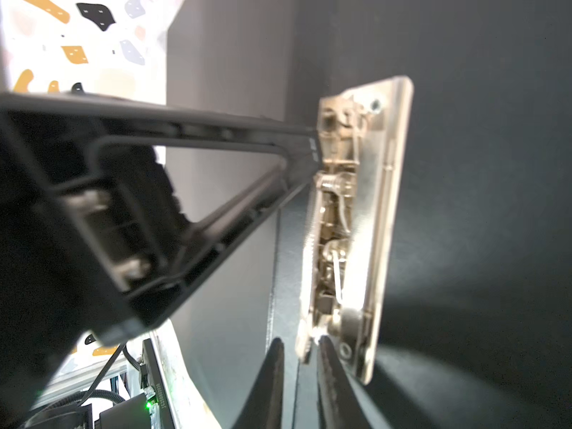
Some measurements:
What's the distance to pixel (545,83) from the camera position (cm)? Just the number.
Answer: 4.7
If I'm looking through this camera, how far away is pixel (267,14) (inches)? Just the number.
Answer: 4.8
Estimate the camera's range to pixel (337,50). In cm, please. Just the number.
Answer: 8.9
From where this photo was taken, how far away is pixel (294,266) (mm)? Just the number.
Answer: 115
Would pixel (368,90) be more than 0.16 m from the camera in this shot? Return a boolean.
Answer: false
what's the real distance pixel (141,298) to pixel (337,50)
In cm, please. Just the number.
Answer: 10.3
